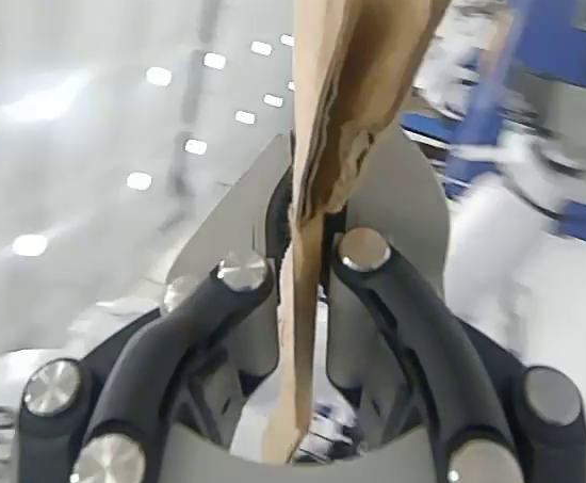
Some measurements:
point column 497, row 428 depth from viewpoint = 7 cm.
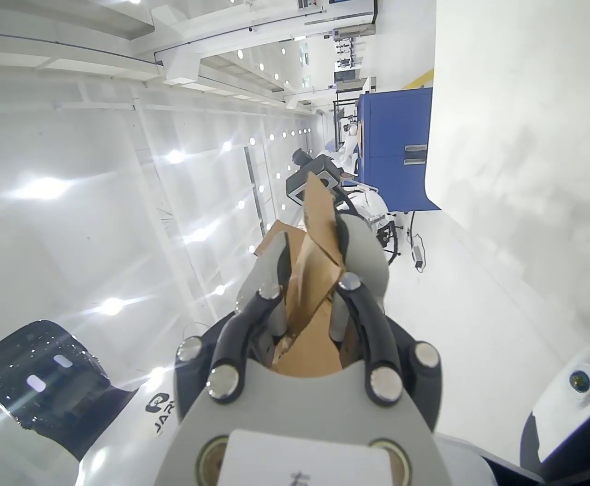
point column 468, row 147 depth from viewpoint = 39 cm.
